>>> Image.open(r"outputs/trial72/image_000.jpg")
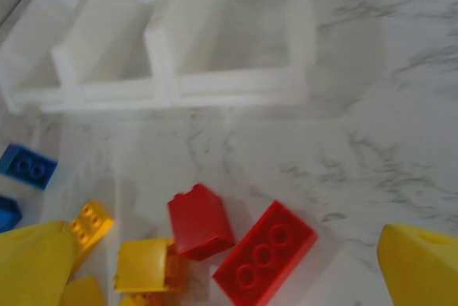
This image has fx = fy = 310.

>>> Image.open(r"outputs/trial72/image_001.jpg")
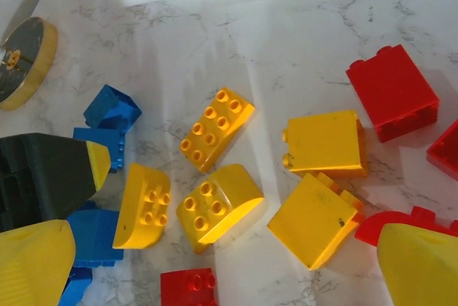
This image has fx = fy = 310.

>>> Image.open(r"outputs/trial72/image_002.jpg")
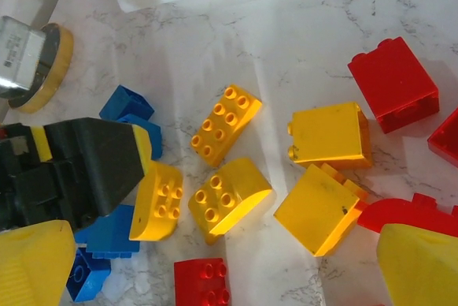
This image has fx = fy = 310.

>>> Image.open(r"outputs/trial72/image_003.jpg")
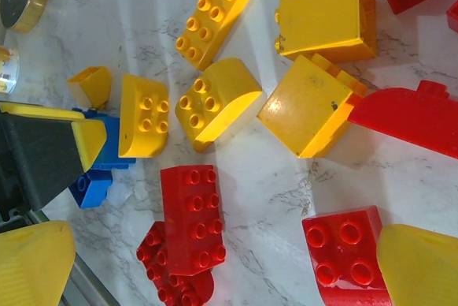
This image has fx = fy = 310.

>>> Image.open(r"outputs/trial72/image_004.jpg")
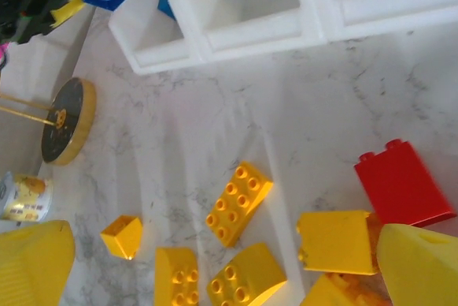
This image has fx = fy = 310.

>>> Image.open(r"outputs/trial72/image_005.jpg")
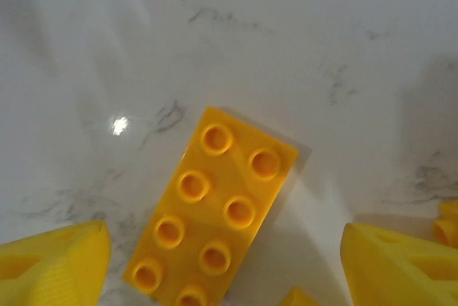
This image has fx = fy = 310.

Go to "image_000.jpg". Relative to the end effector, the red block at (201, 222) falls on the left.
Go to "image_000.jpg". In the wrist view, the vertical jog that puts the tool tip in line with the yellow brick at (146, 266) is 102 millimeters down.
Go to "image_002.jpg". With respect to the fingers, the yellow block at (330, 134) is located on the right.
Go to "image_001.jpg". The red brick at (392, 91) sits 121 millimeters from the gripper's fingertips.
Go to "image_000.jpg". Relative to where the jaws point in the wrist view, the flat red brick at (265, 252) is 84 millimeters down.
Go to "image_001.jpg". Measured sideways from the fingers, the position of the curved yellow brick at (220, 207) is 4 millimeters left.
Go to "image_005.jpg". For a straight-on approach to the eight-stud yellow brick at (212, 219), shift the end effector 4 millimeters left and 5 millimeters up.
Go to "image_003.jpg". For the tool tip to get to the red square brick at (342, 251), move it 52 millimeters right, 38 millimeters down and 31 millimeters forward.
